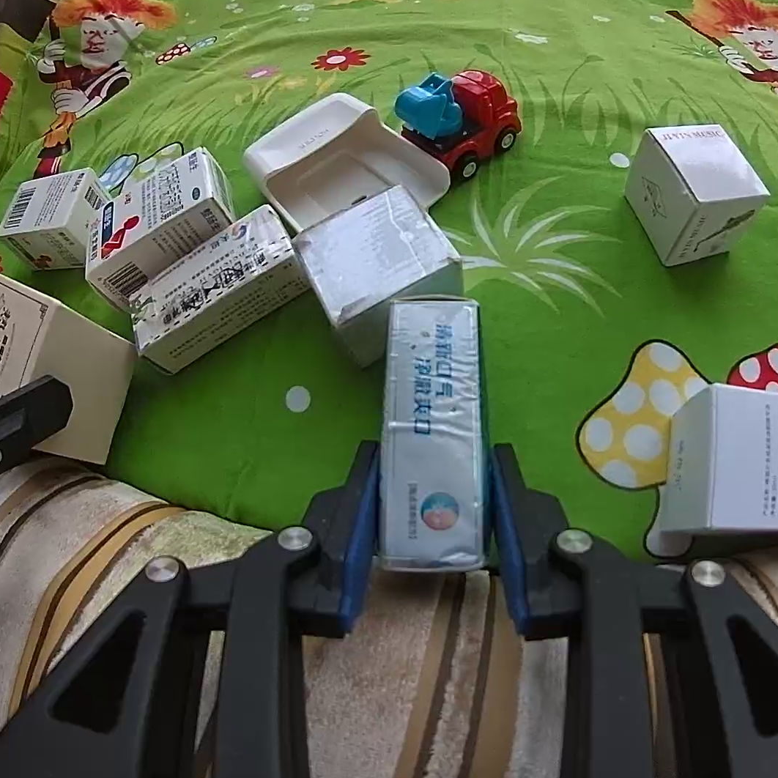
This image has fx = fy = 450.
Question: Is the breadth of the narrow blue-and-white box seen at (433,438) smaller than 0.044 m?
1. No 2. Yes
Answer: 2

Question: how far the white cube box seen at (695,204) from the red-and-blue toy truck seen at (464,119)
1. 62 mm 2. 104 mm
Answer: 2

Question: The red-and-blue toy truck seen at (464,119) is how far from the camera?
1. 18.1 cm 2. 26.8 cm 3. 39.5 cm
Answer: 1

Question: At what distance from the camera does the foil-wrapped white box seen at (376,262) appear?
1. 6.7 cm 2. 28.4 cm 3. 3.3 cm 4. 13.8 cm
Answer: 4

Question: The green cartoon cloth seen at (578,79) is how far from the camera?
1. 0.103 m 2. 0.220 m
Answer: 2

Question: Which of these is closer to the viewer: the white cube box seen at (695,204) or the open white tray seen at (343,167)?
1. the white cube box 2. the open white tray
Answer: 1

